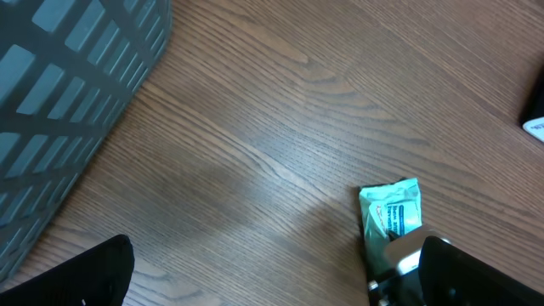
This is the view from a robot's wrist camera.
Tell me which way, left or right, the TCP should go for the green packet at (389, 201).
right
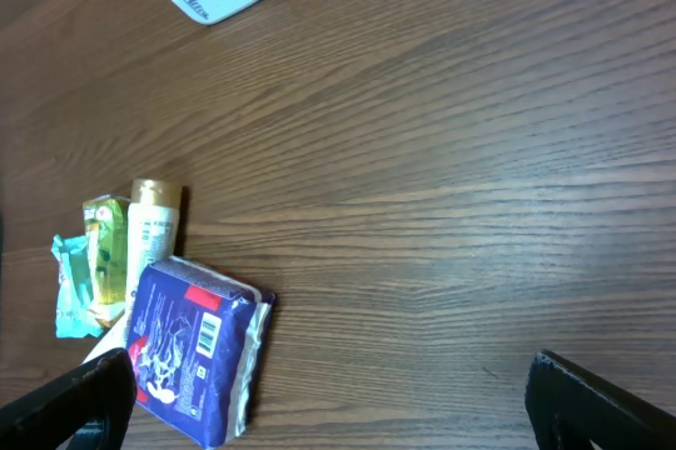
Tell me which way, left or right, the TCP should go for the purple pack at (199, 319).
left
